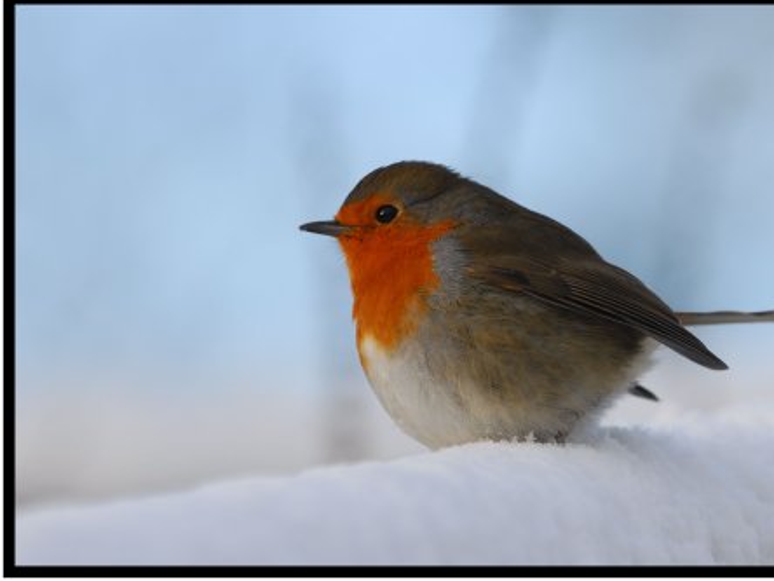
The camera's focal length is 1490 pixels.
Operator: In this photo, does the point at (604, 369) lie less than 30cm from the point the shot was taken from? Yes or no?
Robot: No.
Operator: Estimate, in the real 3D scene, the distance from the robin at (495, 313) to the point at (441, 316). Tell me briefly.
Robot: About 1.4cm apart.
Operator: How far does the camera sit from the robin? Tell me briefly.
Robot: 37.3cm from the camera.
